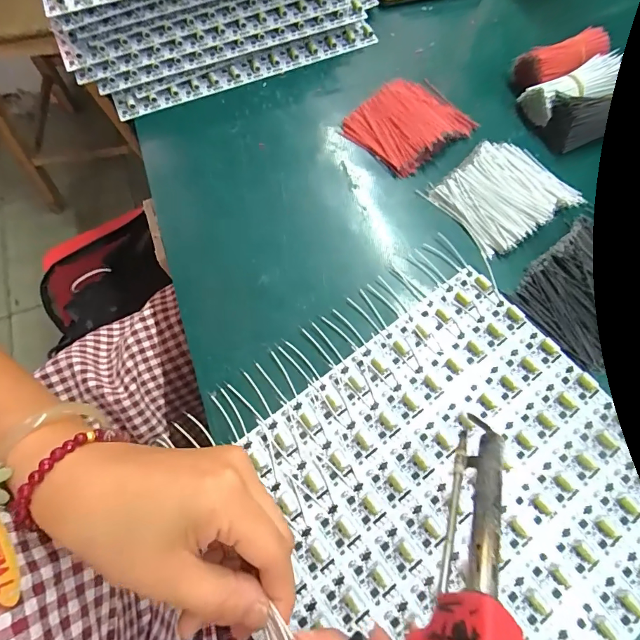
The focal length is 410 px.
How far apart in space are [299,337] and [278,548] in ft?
0.532

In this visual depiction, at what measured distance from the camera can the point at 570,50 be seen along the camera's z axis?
39.5cm

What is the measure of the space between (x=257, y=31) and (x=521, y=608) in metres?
0.541

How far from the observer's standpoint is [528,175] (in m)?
0.364

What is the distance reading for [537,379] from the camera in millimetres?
306

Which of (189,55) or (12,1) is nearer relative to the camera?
(189,55)

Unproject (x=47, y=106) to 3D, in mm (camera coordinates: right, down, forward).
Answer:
(-905, -710, 1345)

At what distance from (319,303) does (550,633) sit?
10.37 inches

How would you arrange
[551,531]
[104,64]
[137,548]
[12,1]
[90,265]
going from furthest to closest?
[12,1] > [90,265] > [104,64] > [551,531] > [137,548]

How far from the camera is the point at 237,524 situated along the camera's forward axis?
17.8 centimetres

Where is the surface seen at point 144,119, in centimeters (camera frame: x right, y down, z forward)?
(-17.9, -20.4, 41.3)

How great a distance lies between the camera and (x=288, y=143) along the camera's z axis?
0.406 m

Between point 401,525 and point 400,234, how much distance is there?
0.232 metres

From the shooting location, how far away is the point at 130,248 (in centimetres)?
66.8

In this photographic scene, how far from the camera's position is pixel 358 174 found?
0.386 metres

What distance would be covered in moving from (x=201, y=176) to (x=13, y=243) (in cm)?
117.0

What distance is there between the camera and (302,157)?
1.303 feet

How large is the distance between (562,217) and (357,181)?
18.5 cm

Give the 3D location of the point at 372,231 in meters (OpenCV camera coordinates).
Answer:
(0.048, -0.080, 0.364)

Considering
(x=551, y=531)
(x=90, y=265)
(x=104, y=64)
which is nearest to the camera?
(x=551, y=531)

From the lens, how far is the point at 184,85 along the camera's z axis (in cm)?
42.1

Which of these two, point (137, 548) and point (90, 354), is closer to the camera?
point (137, 548)

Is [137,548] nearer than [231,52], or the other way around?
[137,548]
